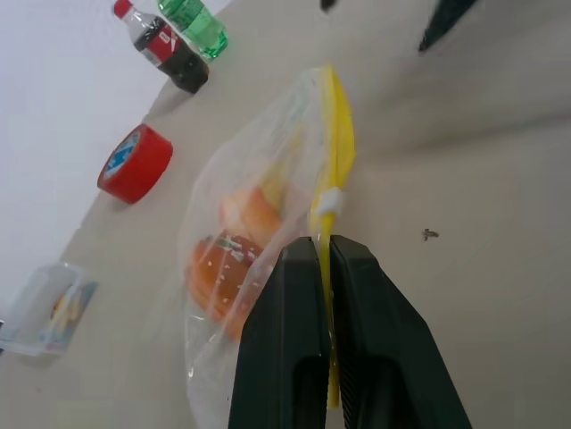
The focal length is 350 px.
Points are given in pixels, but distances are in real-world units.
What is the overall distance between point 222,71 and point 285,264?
1.678 ft

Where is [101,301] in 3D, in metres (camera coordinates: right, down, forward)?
(-0.199, 0.092, 0.377)

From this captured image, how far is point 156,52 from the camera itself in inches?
19.61

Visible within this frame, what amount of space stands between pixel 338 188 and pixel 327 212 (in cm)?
1.1

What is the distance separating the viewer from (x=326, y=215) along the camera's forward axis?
0.316 feet

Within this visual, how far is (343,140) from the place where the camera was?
118mm

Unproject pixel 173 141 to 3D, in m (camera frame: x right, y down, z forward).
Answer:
(-0.162, -0.108, 0.508)

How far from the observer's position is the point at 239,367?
0.201 ft

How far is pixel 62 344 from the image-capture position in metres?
0.376

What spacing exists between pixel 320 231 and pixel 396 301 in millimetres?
31

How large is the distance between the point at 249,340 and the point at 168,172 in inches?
16.88

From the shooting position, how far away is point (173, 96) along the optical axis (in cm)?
64.0

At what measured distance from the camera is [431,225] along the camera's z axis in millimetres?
168

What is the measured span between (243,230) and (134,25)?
425 mm

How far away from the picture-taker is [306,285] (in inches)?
2.73

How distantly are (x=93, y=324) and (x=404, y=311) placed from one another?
381mm

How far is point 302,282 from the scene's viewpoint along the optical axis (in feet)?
0.229

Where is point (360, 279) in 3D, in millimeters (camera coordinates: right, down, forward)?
(15, 13, 71)
